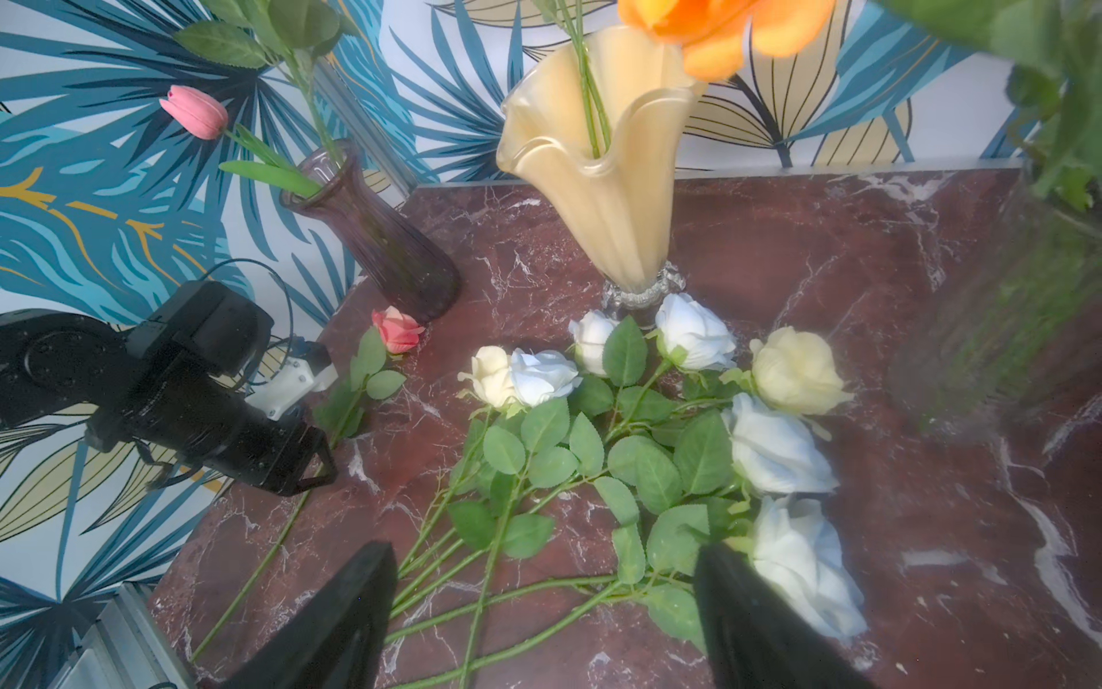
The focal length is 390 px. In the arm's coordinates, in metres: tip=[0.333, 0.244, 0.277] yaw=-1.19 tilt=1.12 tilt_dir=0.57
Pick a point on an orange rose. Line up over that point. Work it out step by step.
Orange rose: at (702, 24)
Going straight down, the gripper lands at: (665, 613)
Offset right in the image ~ 0.059 m
Offset up in the image ~ 0.092 m
Image right, in the arm's axes = (cos(yaw), sin(yaw)) = (cos(-1.19), sin(-1.19)) = (0.372, -0.928)
Image up, in the arm's axes = (-sin(yaw), cos(yaw)) = (0.928, 0.372)
Move = offset right * image right + offset up * image up = 0.059 * (0.372, -0.928) + 0.092 * (0.928, 0.372) = (0.107, -0.021) m
Goal = tip + move = (0.333, 0.244) + (0.107, -0.021) = (0.440, 0.223) m
Length of the move = sqrt(0.107**2 + (-0.021)**2) = 0.109 m
Already lined up (within 0.02 m)? 0.109 >= 0.02, so no
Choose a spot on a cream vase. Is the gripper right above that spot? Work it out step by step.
Cream vase: at (610, 197)
Going straight down, the gripper lands at: (665, 613)
Offset right in the image ~ 0.021 m, after correcting for the viewing angle (in raw pixels, the point is left of the landing spot)
Offset up in the image ~ 0.218 m
Image right, in the arm's axes = (cos(yaw), sin(yaw)) = (cos(-1.19), sin(-1.19)) = (0.372, -0.928)
Image up, in the arm's axes = (-sin(yaw), cos(yaw)) = (0.928, 0.372)
Move = offset right * image right + offset up * image up = 0.021 * (0.372, -0.928) + 0.218 * (0.928, 0.372) = (0.210, 0.062) m
Goal = tip + move = (0.333, 0.244) + (0.210, 0.062) = (0.543, 0.306) m
Length of the move = sqrt(0.210**2 + 0.062**2) = 0.219 m
Lined up (within 0.02 m)? 0.219 >= 0.02, so no
